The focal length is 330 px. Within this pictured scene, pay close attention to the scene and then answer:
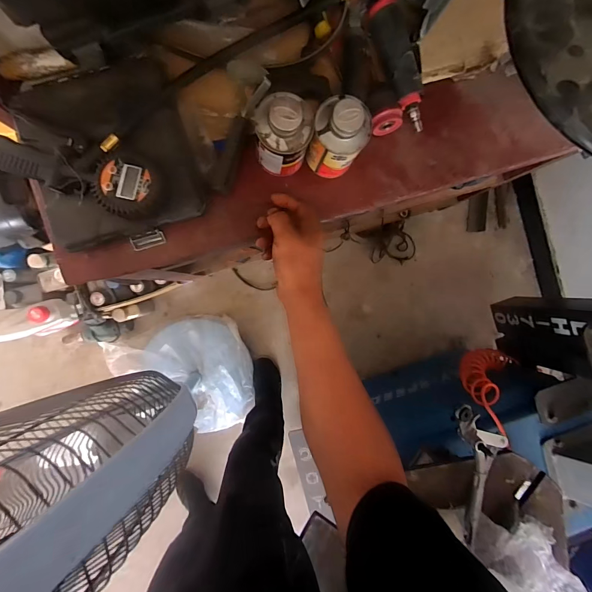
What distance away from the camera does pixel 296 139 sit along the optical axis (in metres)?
0.38

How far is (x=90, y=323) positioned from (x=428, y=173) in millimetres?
1044

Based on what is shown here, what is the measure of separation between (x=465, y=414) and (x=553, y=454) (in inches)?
18.17

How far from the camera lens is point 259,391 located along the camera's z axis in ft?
4.12

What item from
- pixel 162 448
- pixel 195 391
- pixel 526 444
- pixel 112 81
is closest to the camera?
pixel 162 448

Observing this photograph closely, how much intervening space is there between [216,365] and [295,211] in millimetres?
855

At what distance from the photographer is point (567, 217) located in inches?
44.23

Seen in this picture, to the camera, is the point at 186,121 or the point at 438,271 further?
the point at 438,271

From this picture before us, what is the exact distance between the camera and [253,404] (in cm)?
123.8

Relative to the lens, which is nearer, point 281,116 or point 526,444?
point 281,116

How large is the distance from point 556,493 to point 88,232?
0.89m

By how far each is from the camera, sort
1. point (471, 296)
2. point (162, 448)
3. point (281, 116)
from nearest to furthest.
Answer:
1. point (162, 448)
2. point (281, 116)
3. point (471, 296)

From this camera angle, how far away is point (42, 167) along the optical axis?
0.38m

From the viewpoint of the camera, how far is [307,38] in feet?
1.45

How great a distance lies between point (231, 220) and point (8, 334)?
874mm

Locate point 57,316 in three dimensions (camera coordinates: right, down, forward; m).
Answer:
(-0.724, 0.063, 1.009)

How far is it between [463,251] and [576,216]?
0.35 meters

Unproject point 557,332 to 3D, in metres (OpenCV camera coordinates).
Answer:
(0.663, 0.093, 0.844)

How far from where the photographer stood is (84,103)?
0.40m

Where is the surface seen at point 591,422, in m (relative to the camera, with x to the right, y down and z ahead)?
(0.726, 0.310, 0.819)

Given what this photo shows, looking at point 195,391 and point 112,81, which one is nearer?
point 112,81

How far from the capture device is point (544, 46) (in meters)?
0.26

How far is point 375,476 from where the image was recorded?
37.8 cm
